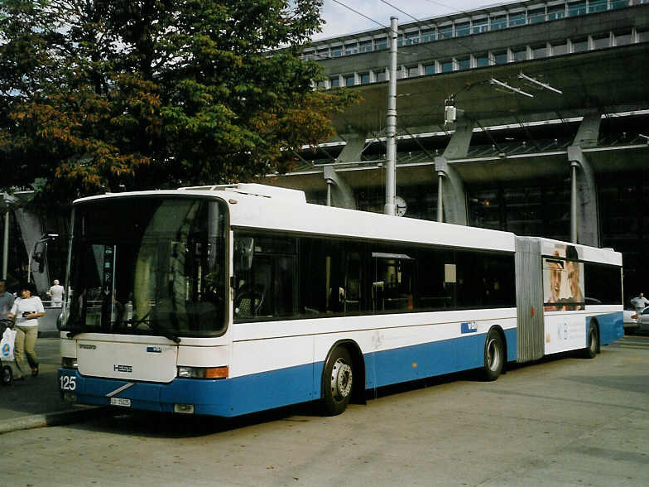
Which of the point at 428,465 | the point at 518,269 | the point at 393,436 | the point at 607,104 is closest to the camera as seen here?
the point at 428,465

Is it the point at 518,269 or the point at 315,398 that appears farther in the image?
the point at 518,269

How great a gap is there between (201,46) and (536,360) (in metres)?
11.5

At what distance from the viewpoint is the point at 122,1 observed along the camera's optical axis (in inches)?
502

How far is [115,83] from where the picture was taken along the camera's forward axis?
1292cm

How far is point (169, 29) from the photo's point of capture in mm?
13212

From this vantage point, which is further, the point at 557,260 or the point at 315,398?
the point at 557,260

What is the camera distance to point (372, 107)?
1701 inches

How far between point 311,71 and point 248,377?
24.2ft

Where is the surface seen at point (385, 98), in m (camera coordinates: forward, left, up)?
(42.16, -3.19, 7.56)

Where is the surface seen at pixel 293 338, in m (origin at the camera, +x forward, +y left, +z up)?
(9.82, 0.38, -1.15)

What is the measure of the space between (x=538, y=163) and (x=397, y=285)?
30727mm

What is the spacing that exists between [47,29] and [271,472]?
8787mm

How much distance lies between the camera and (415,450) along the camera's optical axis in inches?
326

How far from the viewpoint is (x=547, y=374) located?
53.3 feet

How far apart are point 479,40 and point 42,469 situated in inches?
1357

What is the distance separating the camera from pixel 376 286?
1174 centimetres

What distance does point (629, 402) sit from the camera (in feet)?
39.6

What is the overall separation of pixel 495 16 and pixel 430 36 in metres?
2.67

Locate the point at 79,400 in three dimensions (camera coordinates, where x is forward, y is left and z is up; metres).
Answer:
(9.40, 2.85, -1.83)

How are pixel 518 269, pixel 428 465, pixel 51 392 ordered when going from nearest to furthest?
pixel 428 465, pixel 51 392, pixel 518 269

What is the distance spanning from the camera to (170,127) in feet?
40.6

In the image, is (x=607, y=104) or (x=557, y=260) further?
(x=607, y=104)
